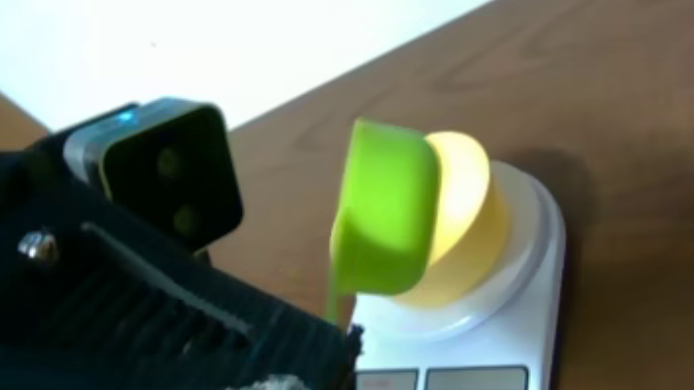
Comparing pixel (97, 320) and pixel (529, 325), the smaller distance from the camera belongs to pixel (97, 320).
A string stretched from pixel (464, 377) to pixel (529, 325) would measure 4.8 cm.
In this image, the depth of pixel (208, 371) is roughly 9.5 cm.
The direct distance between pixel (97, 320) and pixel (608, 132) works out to 42.2 cm.
